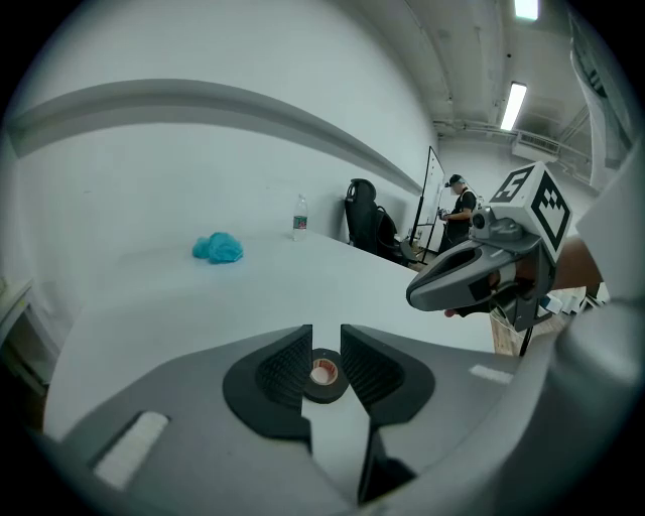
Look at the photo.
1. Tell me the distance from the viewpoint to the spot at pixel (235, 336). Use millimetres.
Somewhere near 215 millimetres.
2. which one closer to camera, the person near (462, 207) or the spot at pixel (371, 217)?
The spot at pixel (371, 217) is in front.
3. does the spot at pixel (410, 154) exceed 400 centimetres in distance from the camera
No.
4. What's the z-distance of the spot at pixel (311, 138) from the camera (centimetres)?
That's 91 centimetres.
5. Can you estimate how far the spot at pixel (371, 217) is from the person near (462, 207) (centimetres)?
About 156 centimetres, straight-line.
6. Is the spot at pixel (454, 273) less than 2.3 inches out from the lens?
No.
